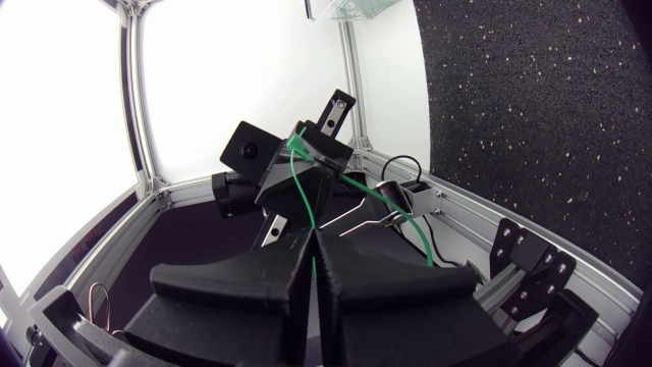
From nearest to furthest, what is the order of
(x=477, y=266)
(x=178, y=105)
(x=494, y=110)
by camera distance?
1. (x=494, y=110)
2. (x=477, y=266)
3. (x=178, y=105)

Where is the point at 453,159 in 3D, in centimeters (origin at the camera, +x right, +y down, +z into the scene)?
(27.0, -2.4, 39.9)

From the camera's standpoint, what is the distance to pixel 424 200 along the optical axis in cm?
43.7

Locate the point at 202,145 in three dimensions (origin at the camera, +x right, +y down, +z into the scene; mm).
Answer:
(-380, -88, 701)

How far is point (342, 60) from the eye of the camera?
0.744 m

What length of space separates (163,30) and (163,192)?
56.2 centimetres

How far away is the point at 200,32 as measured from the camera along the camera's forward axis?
59.6cm

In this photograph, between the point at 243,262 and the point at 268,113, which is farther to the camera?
the point at 268,113

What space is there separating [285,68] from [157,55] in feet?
1.509

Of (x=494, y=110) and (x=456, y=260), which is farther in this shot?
(x=456, y=260)

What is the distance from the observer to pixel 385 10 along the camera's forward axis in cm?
48.2

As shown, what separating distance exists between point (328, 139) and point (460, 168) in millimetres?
338

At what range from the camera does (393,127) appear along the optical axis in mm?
615

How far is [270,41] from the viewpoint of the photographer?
0.669 metres

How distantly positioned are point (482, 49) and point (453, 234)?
38.5 cm

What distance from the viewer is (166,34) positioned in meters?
0.561

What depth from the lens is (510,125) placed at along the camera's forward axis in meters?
0.252

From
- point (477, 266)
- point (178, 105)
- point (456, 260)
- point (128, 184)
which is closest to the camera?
point (477, 266)

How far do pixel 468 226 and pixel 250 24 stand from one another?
82.3cm

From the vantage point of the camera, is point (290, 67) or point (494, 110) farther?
point (290, 67)

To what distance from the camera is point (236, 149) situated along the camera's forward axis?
0.198m

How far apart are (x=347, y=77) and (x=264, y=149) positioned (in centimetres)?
64.5

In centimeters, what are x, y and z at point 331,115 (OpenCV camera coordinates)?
(1.3, -4.7, 19.1)
